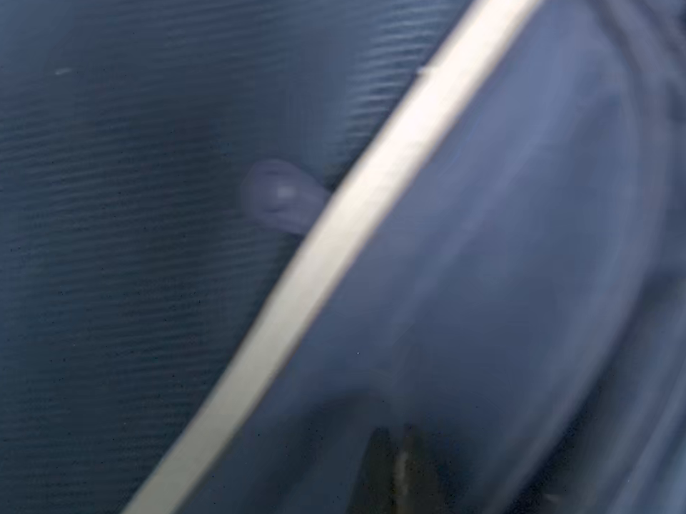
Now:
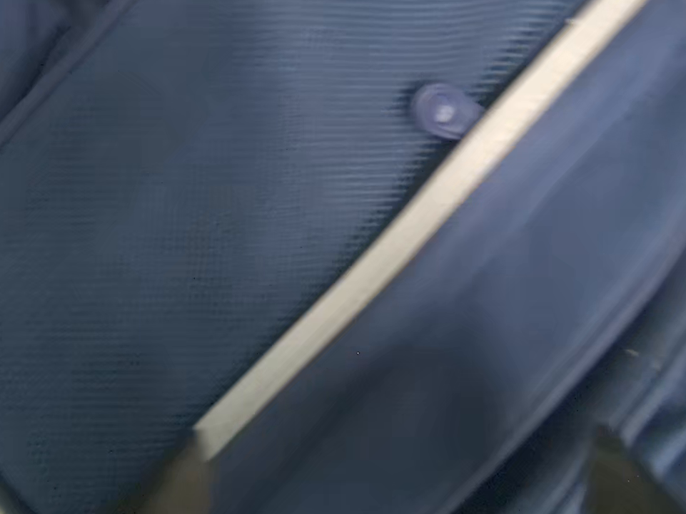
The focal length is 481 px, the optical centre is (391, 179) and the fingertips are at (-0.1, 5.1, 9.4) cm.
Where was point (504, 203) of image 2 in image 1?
[368, 318]
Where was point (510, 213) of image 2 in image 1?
[375, 330]
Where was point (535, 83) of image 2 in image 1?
[386, 155]
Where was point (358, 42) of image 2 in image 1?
[174, 128]
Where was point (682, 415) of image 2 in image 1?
out of view
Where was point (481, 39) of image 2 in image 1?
[319, 108]
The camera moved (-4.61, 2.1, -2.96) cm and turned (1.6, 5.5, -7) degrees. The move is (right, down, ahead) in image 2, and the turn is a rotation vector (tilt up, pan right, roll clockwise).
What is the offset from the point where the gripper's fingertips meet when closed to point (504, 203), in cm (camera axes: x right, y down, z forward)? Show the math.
In image 1: (368, 318)
Lens distortion: small
Without the rotation = (368, 318) rotated by (-1.6, -5.5, 7) degrees = (303, 327)
Disparity in x = 303 - 504 = -201 px
Pixels from centre = 303 - 391 = -88 px
Depth = (focal length * move right - pixels from centre * move ahead) / disparity = (481 * (-4.61) - (-88) * (-2.96)) / (-201) = (-2217.41 - 260.48) / (-201) = -2477.89 / (-201) = 12.3 cm
Right of the camera = (x - centre x) * depth / focal length = (504 - 391) * 12.3 / 481 = 2.9 cm
Down from the camera = (y - centre y) * depth / focal length = (203 - 179) * 12.3 / 481 = 0.6 cm
From the fingertips = (right, down, depth) - fingertips = (2.9, 0.6, 12.3) - (-0.1, 5.1, 9.4) = (3.0, -4.5, 2.9) cm
Between the fingers? no
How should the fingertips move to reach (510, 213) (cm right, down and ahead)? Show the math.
In image 1: (375, 330)
Lens distortion: small
Without the rotation = (375, 330) rotated by (-1.6, -5.5, 7) degrees = (309, 340)
Disparity in x = 309 - 510 = -201 px
Pixels from centre = 309 - 391 = -82 px
Depth = (focal length * move right - pixels from centre * move ahead) / disparity = (481 * (-4.61) - (-82) * (-2.96)) / (-201) = (-2217.41 - 242.72) / (-201) = -2460.13 / (-201) = 12.2 cm
Right of the camera = (x - centre x) * depth / focal length = (510 - 391) * 12.2 / 481 = 3.0 cm
Down from the camera = (y - centre y) * depth / focal length = (213 - 179) * 12.2 / 481 = 0.9 cm
From the fingertips = (right, down, depth) - fingertips = (3.0, 0.9, 12.2) - (-0.1, 5.1, 9.4) = (3.1, -4.2, 2.8) cm
Between the fingers? no
